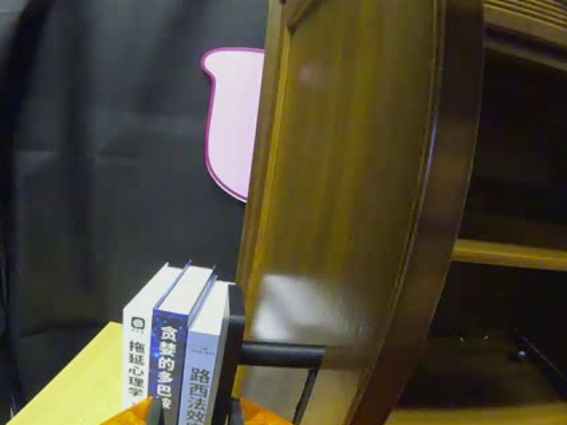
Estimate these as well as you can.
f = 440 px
Input: which one is more distant the spot at (501,61) or the spot at (212,228)
Output: the spot at (212,228)
Input: Is the spot at (519,247) nearer than 8 in to the camera or not? Return a boolean.
Output: false
Input: If I'm looking through this camera, how far away is the spot at (73,40)? (Unit: inches)
Output: 23.2 in
Input: What depth does the camera see the spot at (117,231) at? (Unit: inches)
Output: 28.5 in
Input: Estimate how far from the lens the spot at (548,142) is. (Unit: inches)
Output: 25.5 in
